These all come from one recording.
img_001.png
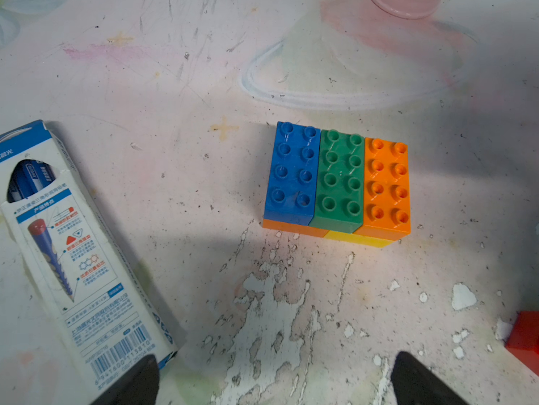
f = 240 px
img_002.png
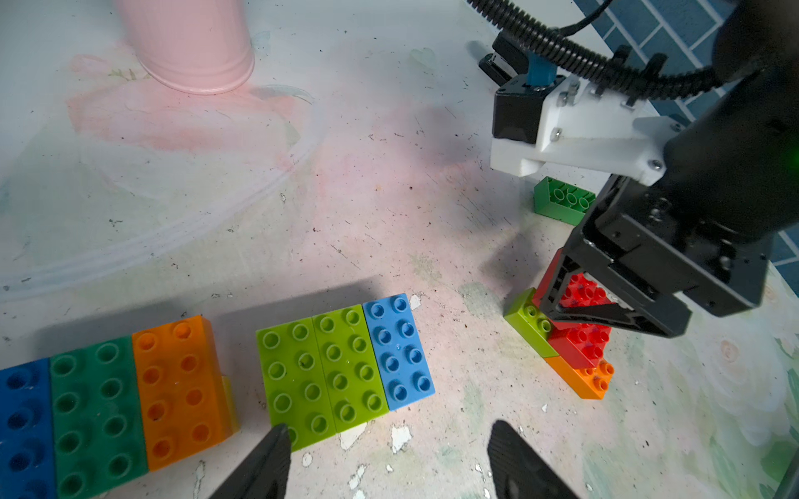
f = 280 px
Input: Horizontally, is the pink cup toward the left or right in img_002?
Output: left
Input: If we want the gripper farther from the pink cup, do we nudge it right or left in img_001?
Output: left
